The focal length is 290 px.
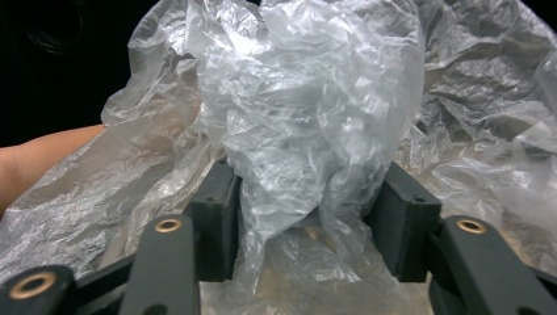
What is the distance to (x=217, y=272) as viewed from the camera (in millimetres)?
79

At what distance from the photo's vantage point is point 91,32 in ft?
3.44

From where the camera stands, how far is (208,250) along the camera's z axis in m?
0.08
